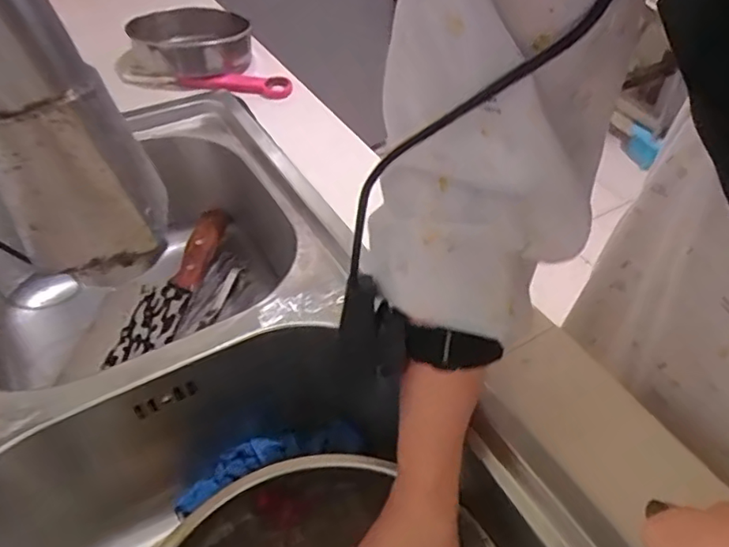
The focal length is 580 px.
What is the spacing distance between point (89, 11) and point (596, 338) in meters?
0.971

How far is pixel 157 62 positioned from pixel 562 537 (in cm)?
63.2

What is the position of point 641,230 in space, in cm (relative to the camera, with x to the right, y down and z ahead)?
(22.2, -3.4, 44.9)

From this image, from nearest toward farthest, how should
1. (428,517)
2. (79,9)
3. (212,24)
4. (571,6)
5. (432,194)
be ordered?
(571,6), (432,194), (428,517), (212,24), (79,9)

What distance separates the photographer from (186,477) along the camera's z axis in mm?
526

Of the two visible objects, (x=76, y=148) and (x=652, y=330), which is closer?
(x=76, y=148)

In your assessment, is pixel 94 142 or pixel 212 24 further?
pixel 212 24

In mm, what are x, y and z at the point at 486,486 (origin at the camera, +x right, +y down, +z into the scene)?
(94, 162, 435)

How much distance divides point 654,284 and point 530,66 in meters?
0.258

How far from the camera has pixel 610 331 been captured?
0.530 meters

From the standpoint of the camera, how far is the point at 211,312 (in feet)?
2.128

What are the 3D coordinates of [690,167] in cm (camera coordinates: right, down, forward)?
(23.1, -7.5, 39.6)

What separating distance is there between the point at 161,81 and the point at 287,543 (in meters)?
0.525

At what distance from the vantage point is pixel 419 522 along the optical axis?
36.8 centimetres

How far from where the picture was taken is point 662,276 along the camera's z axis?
419 millimetres

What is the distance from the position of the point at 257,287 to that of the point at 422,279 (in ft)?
1.344

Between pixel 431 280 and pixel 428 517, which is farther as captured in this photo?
pixel 428 517

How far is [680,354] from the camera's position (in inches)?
15.90

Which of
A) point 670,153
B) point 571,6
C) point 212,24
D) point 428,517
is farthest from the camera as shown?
point 212,24

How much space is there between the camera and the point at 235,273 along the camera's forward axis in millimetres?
677

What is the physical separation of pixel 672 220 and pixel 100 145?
1.312 feet

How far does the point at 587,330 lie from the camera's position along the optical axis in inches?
22.42

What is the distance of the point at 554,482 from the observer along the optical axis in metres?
0.403
